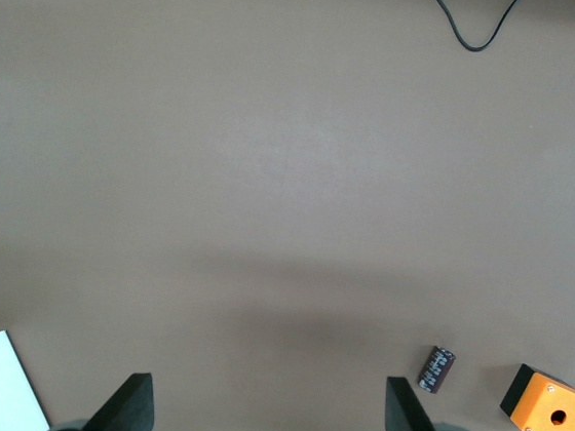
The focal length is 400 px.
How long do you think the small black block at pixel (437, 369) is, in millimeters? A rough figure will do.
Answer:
66mm.
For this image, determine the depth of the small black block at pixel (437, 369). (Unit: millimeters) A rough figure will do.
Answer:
559mm.
